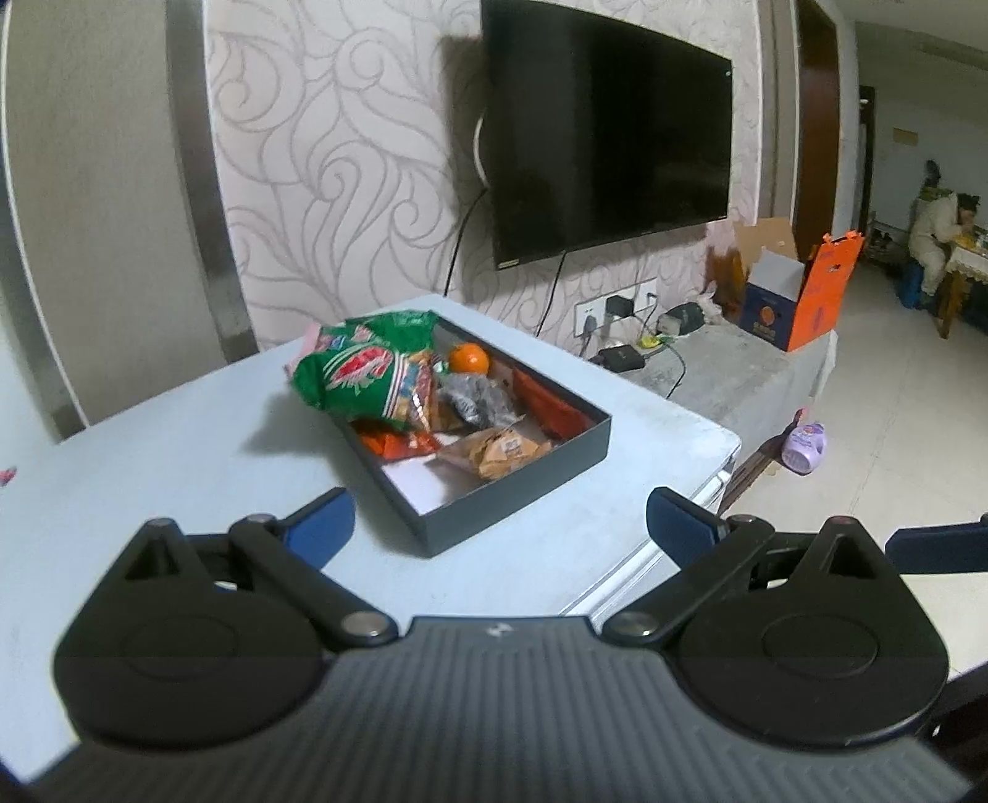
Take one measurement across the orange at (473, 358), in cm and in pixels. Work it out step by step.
Actual size ≈ 4.1 cm
Edges: (449, 356), (489, 360)
Apparent size = √((489 - 449)² + (360 - 356)²) = 40 px
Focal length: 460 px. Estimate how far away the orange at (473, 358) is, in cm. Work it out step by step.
Distance = focal length · actual size / apparent size = 460 · 4.1 / 40 = 47.1 cm
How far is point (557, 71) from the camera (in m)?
0.72
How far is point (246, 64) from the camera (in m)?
0.49
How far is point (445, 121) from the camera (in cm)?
73.2
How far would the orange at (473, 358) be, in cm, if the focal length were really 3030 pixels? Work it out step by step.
Distance = focal length · actual size / apparent size = 3030 · 4.1 / 40 = 310.6 cm
